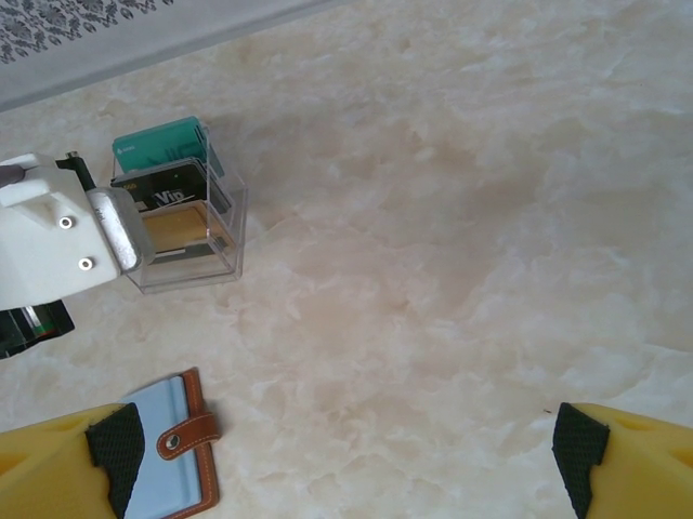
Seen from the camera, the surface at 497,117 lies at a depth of 34.4 cm.
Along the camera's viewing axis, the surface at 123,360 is 37.7 cm out.
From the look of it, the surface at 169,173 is 35.0 cm from the camera.
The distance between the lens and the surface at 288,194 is 38.5 cm.
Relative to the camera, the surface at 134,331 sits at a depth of 38.4 cm.
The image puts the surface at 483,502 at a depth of 25.1 cm.
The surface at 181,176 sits 35.1 cm from the camera.
